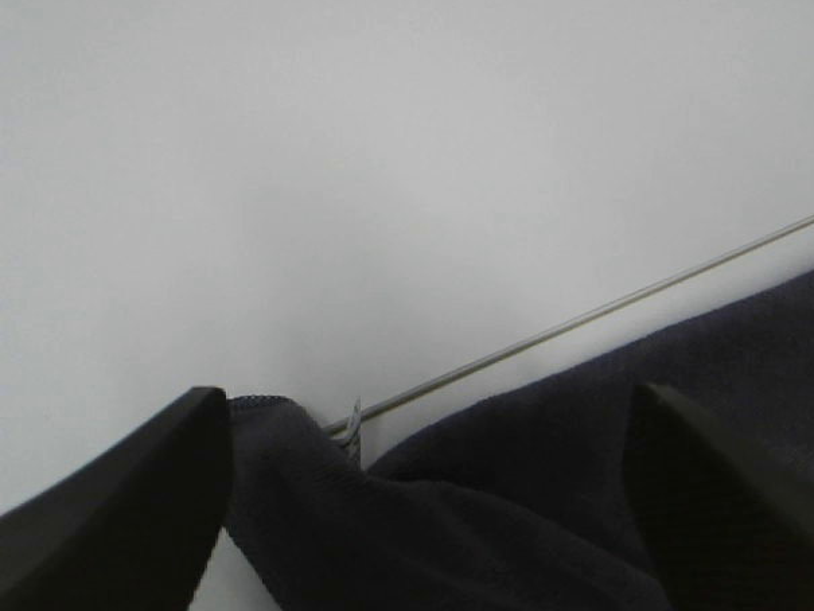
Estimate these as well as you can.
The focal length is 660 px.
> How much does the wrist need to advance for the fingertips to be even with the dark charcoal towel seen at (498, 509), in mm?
73mm
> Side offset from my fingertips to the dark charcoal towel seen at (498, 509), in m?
0.024m to the right
